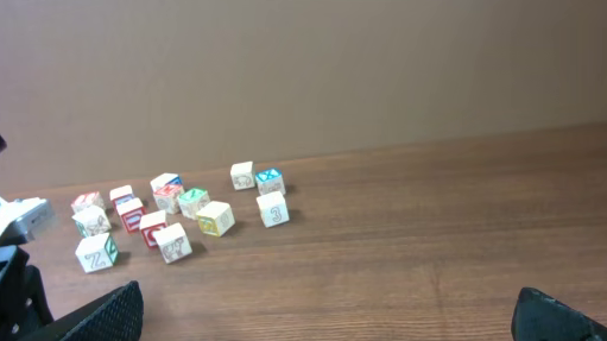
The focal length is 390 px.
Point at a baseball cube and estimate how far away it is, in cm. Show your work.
Pixel: (216, 214)
Opposite edges: (200, 227), (230, 211)
Size in pixels = sqrt((230 - 200)^2 + (227 - 211)^2) = 34 px
True size: about 4.2 cm
Depth = focal length * true size / size in pixels = 390 * 4.2 / 34 = 48.2 cm
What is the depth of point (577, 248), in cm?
36.5
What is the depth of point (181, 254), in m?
0.44
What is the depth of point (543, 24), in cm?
55.0
